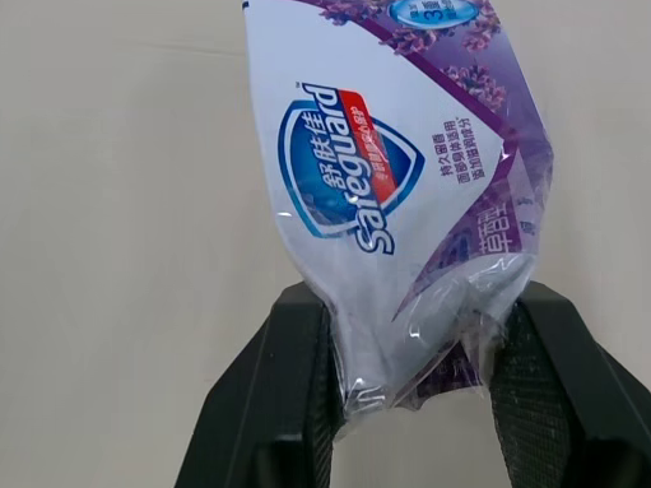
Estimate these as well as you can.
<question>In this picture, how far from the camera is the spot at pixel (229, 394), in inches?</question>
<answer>Looks like 2.5 inches.</answer>
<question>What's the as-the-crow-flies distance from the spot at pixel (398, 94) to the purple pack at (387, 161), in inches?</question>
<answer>That's roughly 0.7 inches.</answer>
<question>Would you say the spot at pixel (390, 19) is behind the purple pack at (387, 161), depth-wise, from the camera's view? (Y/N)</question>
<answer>Y</answer>
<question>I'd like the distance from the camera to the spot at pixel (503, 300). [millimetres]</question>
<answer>I'd estimate 75 millimetres.</answer>
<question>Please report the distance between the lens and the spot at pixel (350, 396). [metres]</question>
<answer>About 0.072 metres.</answer>
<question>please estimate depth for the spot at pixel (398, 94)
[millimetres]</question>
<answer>It's 102 millimetres away.</answer>
